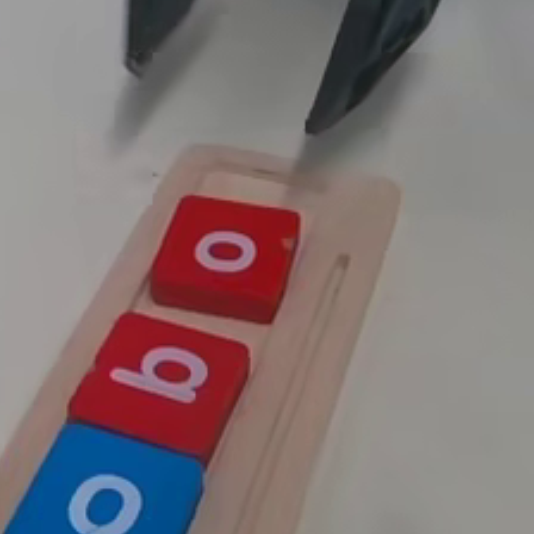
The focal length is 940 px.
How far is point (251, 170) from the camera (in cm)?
25.0
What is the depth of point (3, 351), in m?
0.217
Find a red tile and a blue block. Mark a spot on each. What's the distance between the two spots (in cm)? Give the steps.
Red tile: at (230, 249), depth: about 22.1 cm
Blue block: at (108, 508), depth: about 17.7 cm
Offset in the image plane: about 5.9 cm
Depth offset = 22.1 - 17.7 = 4.4 cm
Distance = sqrt(offset in the image plane^2 + depth offset^2) = sqrt(5.9^2 + 4.4^2) = 7.4 cm
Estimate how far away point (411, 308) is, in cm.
21.7
